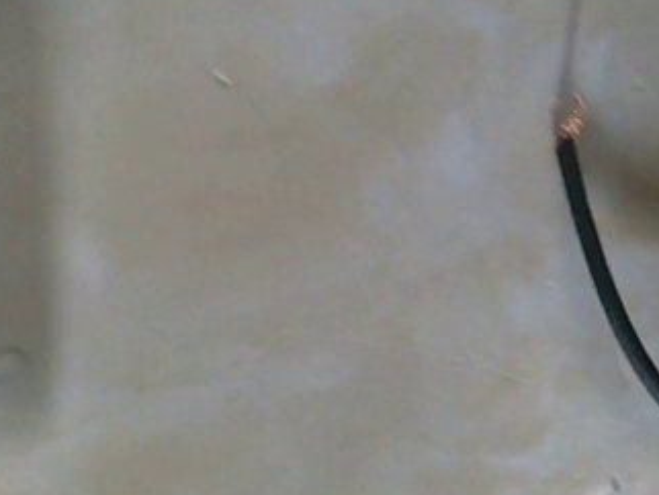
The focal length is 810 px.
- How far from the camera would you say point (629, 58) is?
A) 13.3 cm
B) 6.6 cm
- A)
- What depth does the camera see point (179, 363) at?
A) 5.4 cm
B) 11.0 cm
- B)
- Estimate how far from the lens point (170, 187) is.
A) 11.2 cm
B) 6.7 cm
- A)
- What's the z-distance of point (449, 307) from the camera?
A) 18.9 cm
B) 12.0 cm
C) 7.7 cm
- B)
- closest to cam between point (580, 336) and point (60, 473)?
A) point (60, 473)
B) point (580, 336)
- A)
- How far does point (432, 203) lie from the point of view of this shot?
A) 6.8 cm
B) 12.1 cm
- B)
